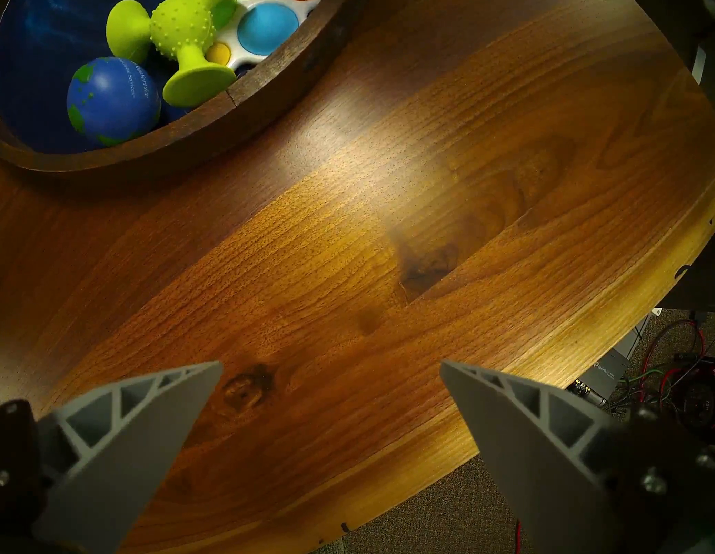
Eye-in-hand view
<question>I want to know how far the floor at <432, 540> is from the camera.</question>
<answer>1.029 metres.</answer>
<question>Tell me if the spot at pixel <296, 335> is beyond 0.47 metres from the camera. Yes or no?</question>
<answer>No.</answer>
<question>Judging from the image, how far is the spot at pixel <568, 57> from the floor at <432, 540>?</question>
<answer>1.322 metres.</answer>
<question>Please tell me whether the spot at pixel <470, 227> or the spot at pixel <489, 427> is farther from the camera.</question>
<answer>The spot at pixel <470, 227>.</answer>
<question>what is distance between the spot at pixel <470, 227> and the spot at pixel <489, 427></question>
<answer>0.196 metres.</answer>
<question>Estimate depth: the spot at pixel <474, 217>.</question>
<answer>0.259 metres.</answer>
